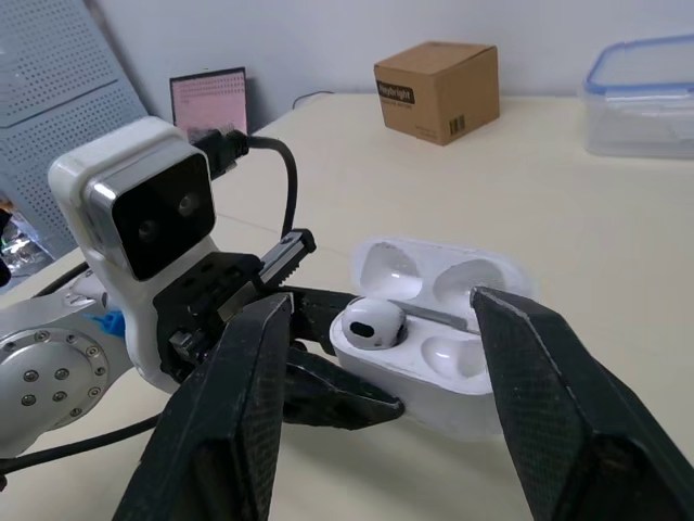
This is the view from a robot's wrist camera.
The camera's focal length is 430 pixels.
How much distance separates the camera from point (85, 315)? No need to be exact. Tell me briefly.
It's 20 cm away.
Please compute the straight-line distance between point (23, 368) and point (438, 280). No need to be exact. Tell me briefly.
~18 cm
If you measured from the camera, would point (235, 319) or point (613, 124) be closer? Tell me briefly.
point (235, 319)
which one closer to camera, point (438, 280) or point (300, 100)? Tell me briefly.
Point (438, 280) is the nearer one.
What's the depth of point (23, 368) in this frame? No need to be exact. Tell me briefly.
Its depth is about 18 cm.
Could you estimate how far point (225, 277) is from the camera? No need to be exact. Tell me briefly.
18 cm.
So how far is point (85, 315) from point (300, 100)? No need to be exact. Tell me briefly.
It comes to 78 cm.
